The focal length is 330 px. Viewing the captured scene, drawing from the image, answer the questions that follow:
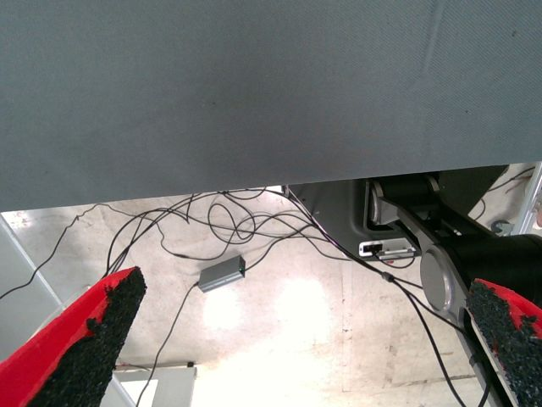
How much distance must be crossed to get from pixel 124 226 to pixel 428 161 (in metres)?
1.427

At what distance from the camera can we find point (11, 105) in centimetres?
19.6

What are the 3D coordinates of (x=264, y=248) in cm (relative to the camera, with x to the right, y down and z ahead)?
(-5.5, 18.7, 149.9)

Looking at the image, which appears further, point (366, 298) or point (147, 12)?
point (366, 298)

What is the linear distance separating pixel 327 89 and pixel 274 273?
144.6cm

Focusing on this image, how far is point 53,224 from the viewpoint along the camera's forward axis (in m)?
1.430

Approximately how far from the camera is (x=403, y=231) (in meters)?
0.770

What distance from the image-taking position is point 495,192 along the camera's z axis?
4.521 feet

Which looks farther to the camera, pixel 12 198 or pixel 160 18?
pixel 12 198

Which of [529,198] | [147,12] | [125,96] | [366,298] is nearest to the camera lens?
[147,12]

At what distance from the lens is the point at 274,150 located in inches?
8.62

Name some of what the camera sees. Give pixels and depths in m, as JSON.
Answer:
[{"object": "floor", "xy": [237, 237], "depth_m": 1.464}]

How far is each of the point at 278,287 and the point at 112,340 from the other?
1.613m

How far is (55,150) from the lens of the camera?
0.213 m

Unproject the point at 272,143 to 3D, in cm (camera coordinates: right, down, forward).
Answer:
(-0.3, -4.1, 21.6)

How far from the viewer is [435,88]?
0.654 feet

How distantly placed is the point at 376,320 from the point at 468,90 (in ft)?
5.960

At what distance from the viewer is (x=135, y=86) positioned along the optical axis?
0.192 meters
